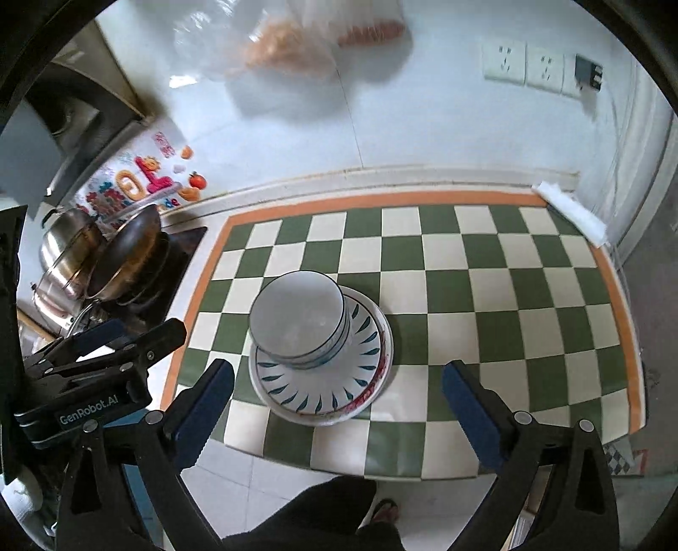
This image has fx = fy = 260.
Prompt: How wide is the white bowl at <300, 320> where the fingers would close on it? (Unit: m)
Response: 0.107 meters

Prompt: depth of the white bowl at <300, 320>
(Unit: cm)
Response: 27.9 centimeters

